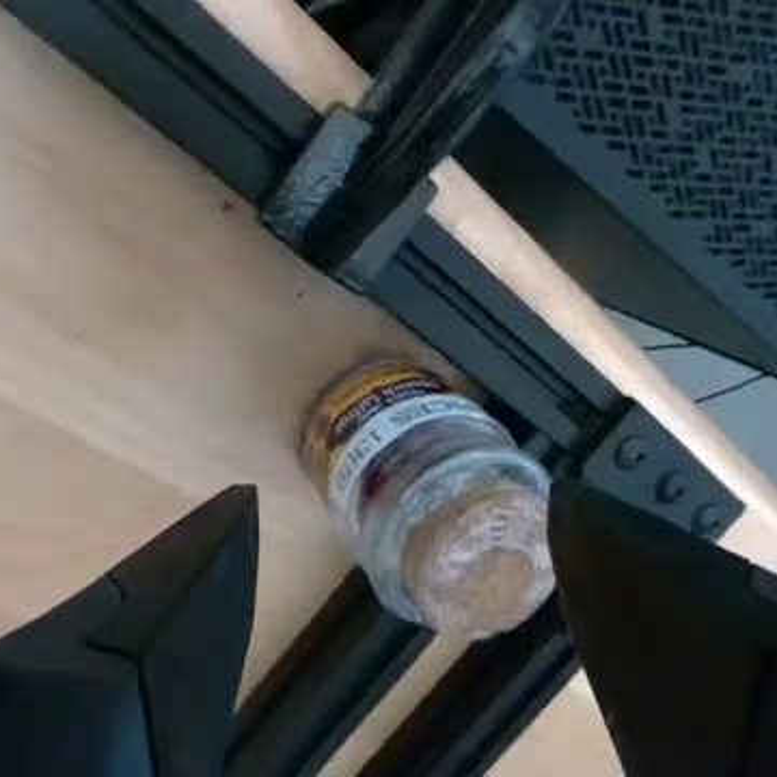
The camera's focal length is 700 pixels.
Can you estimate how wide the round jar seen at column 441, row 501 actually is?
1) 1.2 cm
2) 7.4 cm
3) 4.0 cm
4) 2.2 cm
3) 4.0 cm

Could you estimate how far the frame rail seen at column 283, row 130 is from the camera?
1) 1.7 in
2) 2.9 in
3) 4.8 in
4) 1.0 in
3) 4.8 in

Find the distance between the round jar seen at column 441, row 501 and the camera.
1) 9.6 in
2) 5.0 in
2) 5.0 in

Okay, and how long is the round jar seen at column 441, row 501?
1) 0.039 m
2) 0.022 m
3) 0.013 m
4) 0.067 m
4) 0.067 m

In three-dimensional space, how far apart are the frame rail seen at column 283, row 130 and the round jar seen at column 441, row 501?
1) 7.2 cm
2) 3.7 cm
1) 7.2 cm

